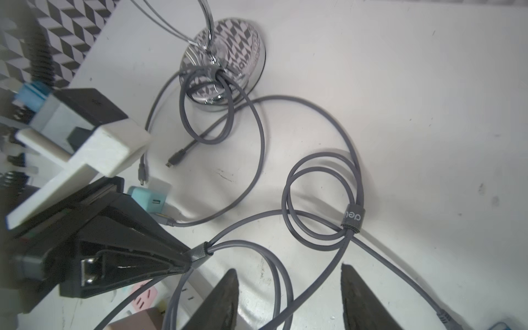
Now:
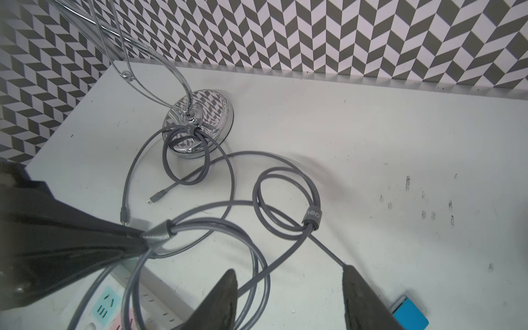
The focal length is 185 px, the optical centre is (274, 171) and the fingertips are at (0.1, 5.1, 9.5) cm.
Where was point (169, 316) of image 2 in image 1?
[193, 299]
